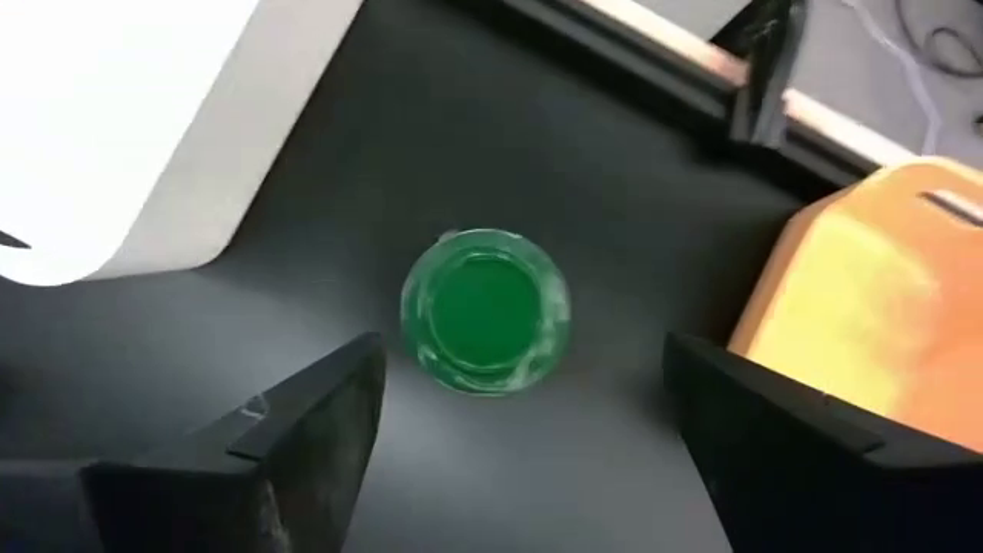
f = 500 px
(1) Given that the green-lidded jar won't move, must the orange bin near (x=876, y=300) go left or right to reach it?
(A) right
(B) left
Solution: (B)
(2) Assess: does a 8.1cm forward motion of the gripper take the fingertips past the orange bin near (x=876, y=300)?
(A) No
(B) Yes
Solution: (A)
(3) Okay, so there's the green-lidded jar. Is the orange bin near (x=876, y=300) farther from the camera than that, or closer?
(A) farther
(B) closer
Solution: (A)
